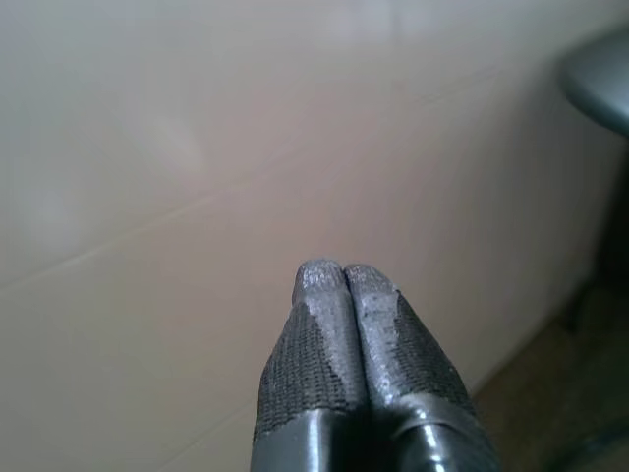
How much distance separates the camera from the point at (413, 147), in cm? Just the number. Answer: 41.7
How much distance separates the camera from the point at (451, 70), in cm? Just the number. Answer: 39.5
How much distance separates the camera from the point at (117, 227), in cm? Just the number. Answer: 26.4
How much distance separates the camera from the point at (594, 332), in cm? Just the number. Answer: 92.8
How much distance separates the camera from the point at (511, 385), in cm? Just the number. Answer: 85.9
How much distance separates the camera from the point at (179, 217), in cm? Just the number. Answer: 28.7
